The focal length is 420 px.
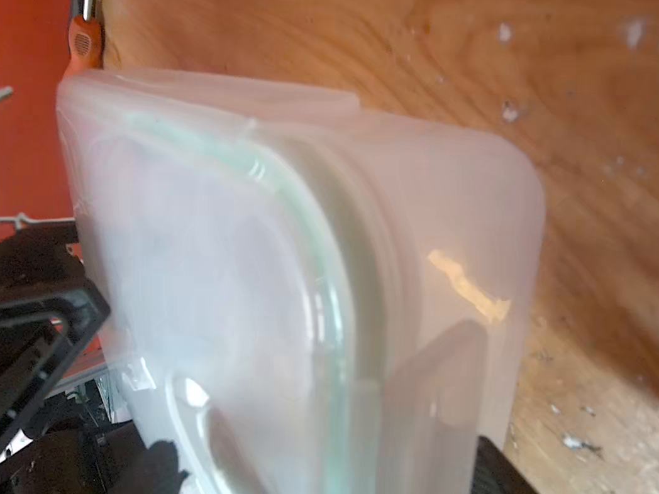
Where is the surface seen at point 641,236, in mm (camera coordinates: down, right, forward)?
(-2, 66, 90)

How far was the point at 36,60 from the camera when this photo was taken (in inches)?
17.20

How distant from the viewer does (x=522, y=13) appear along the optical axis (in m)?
0.097

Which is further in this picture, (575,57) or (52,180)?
(52,180)

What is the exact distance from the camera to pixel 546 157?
0.101 meters

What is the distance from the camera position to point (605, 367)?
4.05 inches

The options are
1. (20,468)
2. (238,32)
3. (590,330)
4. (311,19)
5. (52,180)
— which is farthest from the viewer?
(52,180)

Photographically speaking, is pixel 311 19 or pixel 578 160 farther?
pixel 311 19

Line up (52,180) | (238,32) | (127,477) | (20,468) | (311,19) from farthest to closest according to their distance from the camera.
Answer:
(52,180)
(20,468)
(238,32)
(311,19)
(127,477)

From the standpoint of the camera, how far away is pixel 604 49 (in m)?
0.086

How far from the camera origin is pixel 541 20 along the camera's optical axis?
0.094m

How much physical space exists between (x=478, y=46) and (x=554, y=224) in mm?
46

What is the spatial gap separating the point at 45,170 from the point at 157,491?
21.51 inches

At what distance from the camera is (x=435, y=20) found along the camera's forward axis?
11.4 centimetres

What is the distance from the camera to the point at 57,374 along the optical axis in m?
0.171

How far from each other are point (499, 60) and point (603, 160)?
33mm

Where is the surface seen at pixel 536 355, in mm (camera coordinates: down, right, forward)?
(27, 55, 116)

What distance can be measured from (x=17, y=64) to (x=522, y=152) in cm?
52.2

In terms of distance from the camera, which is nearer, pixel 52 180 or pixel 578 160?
pixel 578 160

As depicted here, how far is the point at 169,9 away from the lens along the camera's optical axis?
9.61 inches

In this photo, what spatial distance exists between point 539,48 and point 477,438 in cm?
8.4

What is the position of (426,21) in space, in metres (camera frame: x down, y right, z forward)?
(-0.060, 0.027, 0.116)

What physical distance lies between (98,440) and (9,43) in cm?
37.6
